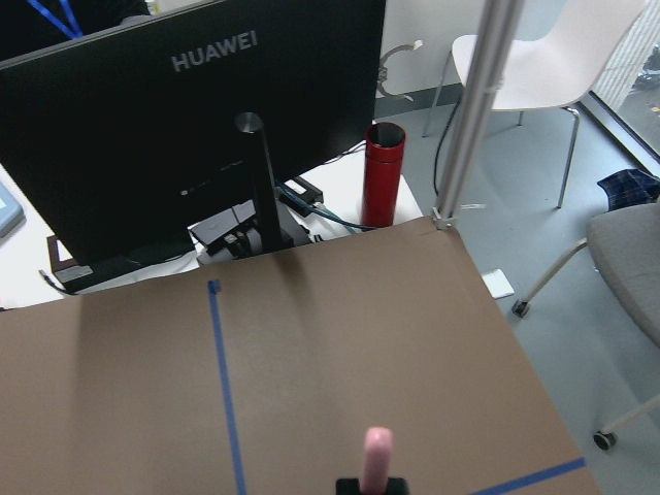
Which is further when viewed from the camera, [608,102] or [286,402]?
[608,102]

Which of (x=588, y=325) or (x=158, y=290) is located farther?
(x=588, y=325)

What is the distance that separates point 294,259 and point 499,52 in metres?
0.400

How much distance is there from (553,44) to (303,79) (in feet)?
4.762

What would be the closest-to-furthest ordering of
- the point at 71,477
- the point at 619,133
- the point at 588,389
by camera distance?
the point at 71,477
the point at 588,389
the point at 619,133

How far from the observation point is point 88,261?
0.696 m

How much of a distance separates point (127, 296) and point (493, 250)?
1.428 metres

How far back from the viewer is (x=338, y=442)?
58.0cm

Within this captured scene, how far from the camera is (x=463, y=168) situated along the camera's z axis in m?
0.666

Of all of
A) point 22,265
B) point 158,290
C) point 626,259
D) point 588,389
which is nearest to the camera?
point 158,290

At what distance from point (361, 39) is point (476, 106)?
20.3cm

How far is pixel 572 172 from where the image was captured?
203.8 centimetres

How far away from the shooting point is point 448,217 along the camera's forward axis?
749 millimetres

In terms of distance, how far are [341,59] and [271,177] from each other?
200 millimetres

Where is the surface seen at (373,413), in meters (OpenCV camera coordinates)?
(0.054, 0.211, 0.602)

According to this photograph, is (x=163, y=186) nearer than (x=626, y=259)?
Yes

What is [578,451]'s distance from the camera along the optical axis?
1.875 ft

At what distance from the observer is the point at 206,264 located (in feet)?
2.664

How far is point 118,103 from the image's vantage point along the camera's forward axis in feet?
1.773

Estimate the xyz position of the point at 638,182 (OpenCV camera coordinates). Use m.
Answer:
(1.118, -0.232, 1.728)

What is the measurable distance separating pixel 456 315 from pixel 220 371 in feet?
1.106

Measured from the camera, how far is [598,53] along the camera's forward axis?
1537mm

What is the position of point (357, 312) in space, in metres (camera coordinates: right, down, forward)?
(0.037, 0.096, 0.685)
